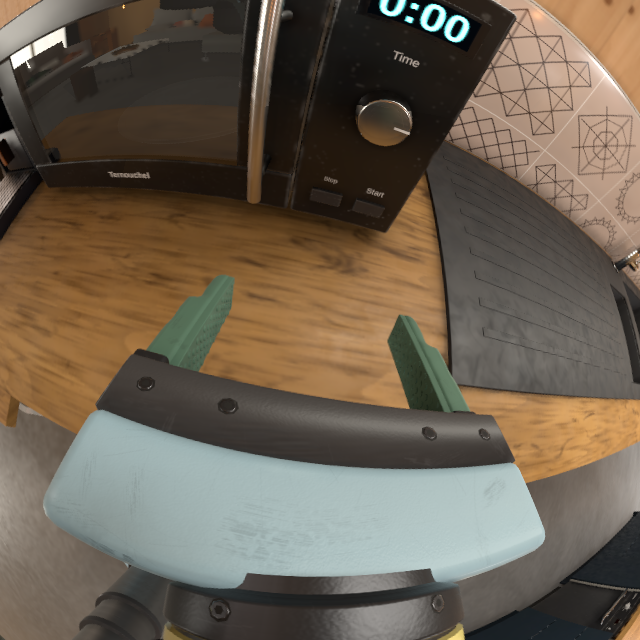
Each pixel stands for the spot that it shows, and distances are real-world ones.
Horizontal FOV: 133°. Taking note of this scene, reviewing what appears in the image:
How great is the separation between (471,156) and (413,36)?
49.3 centimetres

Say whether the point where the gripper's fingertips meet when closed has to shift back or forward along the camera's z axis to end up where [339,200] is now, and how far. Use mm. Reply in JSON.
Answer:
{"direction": "forward", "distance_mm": 99}

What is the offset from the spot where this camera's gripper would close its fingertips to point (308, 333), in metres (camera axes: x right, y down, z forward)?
(-0.008, 0.017, 0.092)

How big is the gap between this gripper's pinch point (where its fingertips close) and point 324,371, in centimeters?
9.6

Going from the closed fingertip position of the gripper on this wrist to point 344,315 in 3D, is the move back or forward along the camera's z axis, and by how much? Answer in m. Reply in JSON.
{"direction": "forward", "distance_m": 0.106}

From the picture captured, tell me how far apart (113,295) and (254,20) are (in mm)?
264

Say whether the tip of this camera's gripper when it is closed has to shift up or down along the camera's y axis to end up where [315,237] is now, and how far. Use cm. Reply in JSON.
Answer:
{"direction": "up", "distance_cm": 8.4}

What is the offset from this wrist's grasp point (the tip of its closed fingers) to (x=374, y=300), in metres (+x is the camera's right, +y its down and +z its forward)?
(0.057, -0.014, 0.120)

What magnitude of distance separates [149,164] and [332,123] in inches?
7.67

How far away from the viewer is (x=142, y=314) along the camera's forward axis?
21.8 centimetres

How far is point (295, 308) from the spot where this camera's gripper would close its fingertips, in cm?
10.1

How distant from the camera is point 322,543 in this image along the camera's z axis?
0.116 ft

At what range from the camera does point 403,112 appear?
143mm

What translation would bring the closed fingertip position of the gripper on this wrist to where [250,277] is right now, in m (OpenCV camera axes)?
(-0.064, -0.035, 0.101)

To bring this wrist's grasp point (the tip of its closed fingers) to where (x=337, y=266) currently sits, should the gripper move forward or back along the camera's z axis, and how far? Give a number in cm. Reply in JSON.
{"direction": "forward", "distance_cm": 12.6}

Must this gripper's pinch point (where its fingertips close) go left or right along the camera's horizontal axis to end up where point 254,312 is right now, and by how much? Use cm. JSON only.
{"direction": "left", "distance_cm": 5.6}

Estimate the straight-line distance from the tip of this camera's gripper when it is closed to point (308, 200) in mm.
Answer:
159

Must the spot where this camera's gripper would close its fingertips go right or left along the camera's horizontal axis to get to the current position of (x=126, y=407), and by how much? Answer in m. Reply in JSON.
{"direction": "left", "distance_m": 0.039}

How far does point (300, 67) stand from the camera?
5.34 inches

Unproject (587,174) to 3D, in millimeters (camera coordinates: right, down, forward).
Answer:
(703, -383, 400)
